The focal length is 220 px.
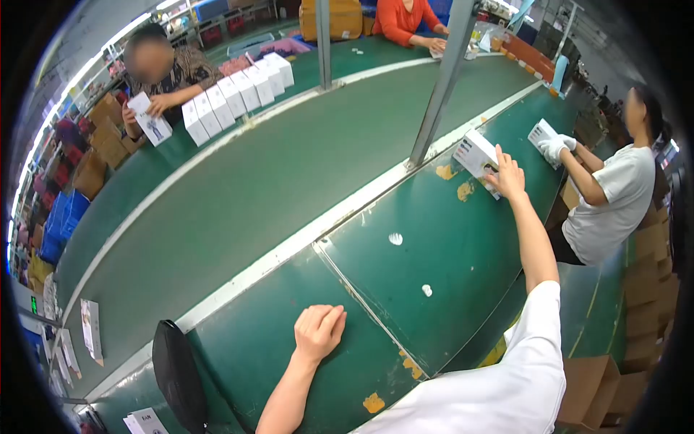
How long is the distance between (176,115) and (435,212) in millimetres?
1070

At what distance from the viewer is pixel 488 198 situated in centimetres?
55.3

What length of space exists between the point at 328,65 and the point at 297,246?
609 mm

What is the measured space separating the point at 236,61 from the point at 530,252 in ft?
8.31

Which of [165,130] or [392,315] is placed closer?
[392,315]

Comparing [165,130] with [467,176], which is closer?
[467,176]

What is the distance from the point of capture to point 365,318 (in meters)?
0.43

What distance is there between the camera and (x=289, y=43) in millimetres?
1771

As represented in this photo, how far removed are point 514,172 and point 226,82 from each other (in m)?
0.98

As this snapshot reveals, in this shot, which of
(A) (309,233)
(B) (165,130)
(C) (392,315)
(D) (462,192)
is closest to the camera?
(C) (392,315)

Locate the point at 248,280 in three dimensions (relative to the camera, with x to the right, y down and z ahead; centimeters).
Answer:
(-22.1, 12.9, 45.2)

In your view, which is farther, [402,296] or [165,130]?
[165,130]

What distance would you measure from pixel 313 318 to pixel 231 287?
23.1cm

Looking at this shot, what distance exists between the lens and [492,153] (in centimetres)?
50.0

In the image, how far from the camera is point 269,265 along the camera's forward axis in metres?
0.47

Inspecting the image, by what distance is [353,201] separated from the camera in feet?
1.76

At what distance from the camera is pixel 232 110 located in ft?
2.04

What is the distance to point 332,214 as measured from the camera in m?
0.52

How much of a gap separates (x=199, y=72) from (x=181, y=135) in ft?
0.98

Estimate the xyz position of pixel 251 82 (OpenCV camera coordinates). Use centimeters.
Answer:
(-32.7, -47.6, 59.8)

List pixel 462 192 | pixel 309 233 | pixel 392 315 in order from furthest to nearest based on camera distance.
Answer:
1. pixel 462 192
2. pixel 309 233
3. pixel 392 315

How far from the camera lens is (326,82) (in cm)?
68.7

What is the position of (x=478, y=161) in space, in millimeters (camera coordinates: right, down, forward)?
(366, -173, 535)
